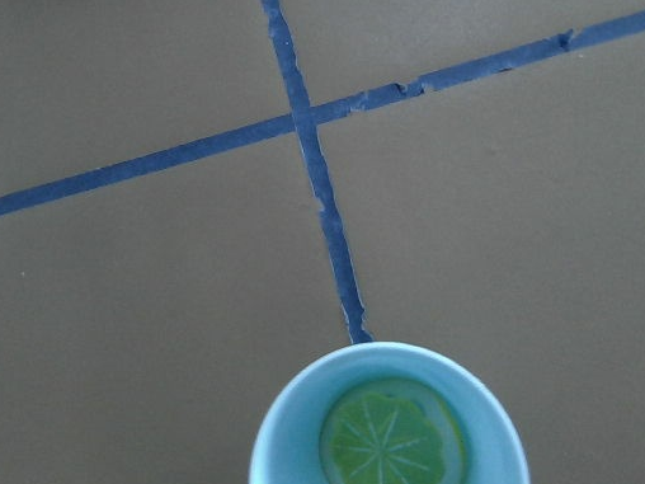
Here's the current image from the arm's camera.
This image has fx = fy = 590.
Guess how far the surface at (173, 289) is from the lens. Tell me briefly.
The distance from the camera to the surface at (173, 289) is 272 millimeters.
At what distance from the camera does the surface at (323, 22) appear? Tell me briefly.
The camera sees the surface at (323, 22) at a depth of 291 millimeters.
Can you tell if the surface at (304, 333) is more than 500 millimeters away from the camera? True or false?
False
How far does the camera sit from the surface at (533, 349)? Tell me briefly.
The surface at (533, 349) sits 249 millimeters from the camera.
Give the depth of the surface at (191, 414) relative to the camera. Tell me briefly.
In this image, the depth of the surface at (191, 414) is roughly 260 millimeters.
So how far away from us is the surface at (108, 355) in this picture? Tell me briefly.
The distance between the lens and the surface at (108, 355) is 269 millimeters.
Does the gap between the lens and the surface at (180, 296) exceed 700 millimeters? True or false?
False
